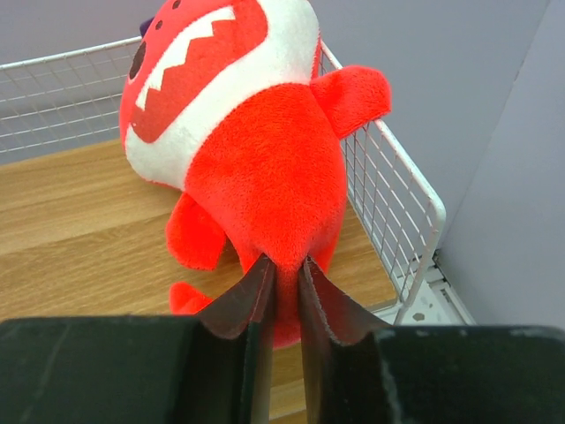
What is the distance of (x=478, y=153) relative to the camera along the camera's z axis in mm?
475

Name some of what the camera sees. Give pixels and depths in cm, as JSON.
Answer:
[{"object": "shelf", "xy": [70, 230], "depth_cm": 21.5}, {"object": "red-and-white toy", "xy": [255, 151], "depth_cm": 14.1}]

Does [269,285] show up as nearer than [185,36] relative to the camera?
Yes

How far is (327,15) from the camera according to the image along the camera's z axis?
291 mm

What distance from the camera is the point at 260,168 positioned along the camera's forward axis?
5.45 inches

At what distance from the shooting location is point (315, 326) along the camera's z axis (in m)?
0.077

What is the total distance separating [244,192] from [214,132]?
31 millimetres

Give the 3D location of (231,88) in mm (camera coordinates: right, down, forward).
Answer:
(-25, -55, 149)

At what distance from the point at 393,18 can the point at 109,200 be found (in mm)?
281

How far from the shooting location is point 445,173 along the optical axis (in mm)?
487

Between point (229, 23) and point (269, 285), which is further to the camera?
point (229, 23)

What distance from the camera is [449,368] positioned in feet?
0.101

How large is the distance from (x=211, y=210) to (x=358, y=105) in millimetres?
79

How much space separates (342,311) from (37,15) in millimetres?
280

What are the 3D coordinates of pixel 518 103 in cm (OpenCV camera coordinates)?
(26.8, -13.3, 40.1)

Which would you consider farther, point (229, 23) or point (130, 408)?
point (229, 23)

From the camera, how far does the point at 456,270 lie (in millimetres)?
628

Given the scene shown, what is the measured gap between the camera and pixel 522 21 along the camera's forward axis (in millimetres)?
342
